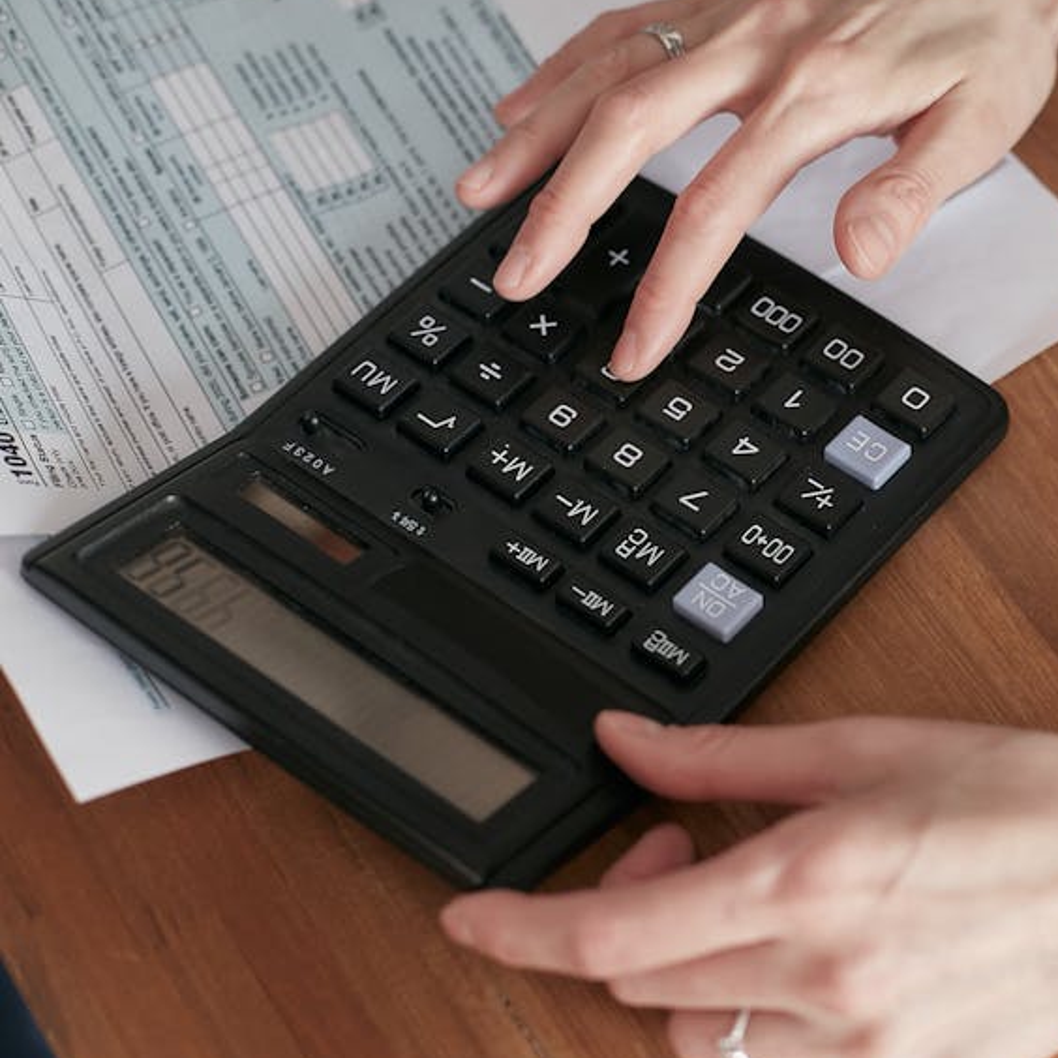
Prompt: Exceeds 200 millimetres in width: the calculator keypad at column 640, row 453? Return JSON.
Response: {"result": false}

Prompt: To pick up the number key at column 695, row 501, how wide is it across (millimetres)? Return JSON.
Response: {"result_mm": 17}

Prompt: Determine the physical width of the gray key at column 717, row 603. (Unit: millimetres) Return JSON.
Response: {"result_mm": 18}

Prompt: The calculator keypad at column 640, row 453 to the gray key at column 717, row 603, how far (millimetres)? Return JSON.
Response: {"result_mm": 52}

